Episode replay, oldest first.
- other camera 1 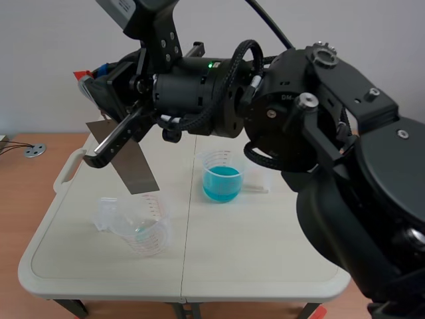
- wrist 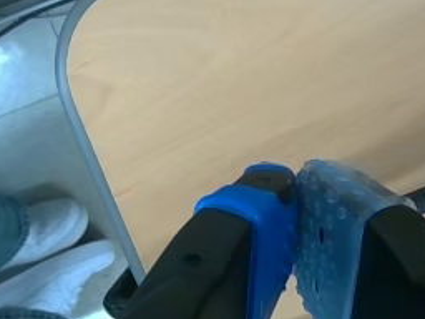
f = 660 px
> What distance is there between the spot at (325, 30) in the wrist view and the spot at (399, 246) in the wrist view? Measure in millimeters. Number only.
280
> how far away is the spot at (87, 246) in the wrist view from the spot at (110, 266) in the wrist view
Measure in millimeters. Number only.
67
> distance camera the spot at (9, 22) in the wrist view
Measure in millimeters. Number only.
1118
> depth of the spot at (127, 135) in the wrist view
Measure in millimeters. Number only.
378
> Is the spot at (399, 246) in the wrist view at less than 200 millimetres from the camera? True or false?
True.
